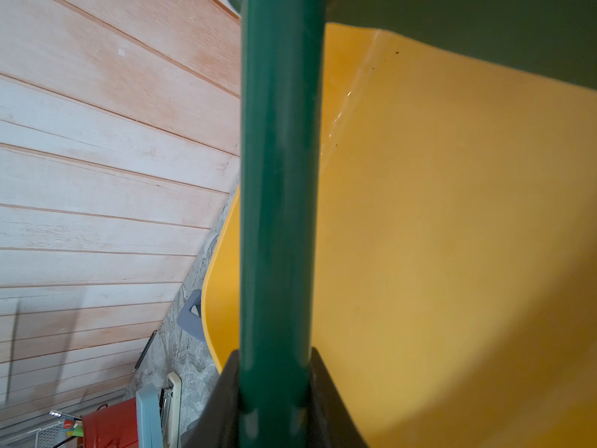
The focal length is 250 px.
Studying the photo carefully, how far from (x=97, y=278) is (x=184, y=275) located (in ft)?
0.476

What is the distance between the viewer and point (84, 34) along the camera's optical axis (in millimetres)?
206

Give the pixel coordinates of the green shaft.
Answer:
(277, 195)

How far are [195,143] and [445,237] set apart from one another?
0.985 feet

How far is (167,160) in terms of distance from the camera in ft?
1.053

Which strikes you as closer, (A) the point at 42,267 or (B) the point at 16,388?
(A) the point at 42,267

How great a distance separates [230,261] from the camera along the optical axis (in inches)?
10.01

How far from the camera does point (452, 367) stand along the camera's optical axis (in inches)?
6.86

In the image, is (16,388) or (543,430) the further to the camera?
(16,388)

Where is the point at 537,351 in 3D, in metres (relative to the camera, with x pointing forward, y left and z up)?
(0.150, -0.129, -0.064)

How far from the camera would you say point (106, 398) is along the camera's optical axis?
25.64 inches

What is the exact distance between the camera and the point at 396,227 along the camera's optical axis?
0.669 feet

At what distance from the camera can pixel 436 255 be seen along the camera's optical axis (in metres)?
0.184

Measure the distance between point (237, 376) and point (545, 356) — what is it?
0.173m

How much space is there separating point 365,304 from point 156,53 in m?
0.304

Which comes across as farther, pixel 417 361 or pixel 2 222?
pixel 2 222

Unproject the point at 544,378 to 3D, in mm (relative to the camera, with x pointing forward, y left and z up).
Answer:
(148, -130, -76)

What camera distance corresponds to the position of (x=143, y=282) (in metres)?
0.447
